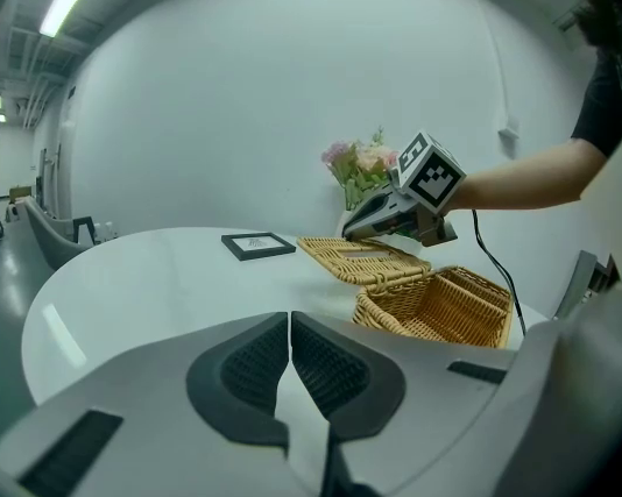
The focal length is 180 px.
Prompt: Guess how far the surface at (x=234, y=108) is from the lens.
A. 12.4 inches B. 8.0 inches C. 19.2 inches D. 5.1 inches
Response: C

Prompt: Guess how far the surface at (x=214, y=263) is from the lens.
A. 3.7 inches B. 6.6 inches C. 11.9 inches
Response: C

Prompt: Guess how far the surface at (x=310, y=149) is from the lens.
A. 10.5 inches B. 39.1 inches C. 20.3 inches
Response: C

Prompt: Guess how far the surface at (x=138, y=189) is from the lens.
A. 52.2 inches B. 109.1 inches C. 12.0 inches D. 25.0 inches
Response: D

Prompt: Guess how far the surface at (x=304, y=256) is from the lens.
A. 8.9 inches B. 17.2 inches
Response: B

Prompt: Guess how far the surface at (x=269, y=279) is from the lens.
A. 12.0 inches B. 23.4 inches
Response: A

